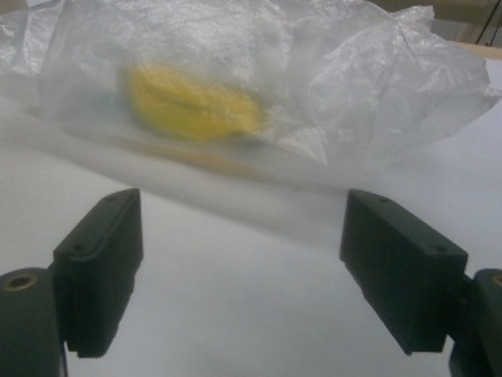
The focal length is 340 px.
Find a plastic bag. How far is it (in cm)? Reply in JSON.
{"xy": [361, 88], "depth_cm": 17.2}
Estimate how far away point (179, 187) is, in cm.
24.4
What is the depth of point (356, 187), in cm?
23.9
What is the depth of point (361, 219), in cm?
8.9
